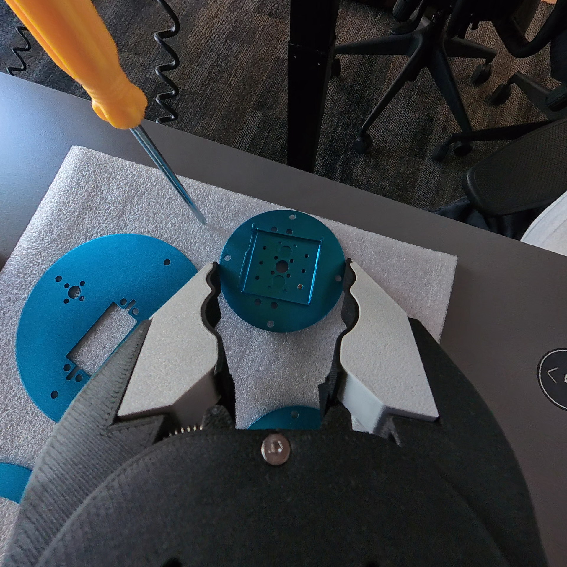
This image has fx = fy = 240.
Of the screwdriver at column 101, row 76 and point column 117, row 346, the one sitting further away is point column 117, row 346.
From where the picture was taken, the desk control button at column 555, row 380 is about 0.14m away.
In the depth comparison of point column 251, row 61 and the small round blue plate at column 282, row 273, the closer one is the small round blue plate at column 282, row 273.
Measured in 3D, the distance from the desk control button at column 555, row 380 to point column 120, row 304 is 0.27m.
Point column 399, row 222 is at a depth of 0.16m.
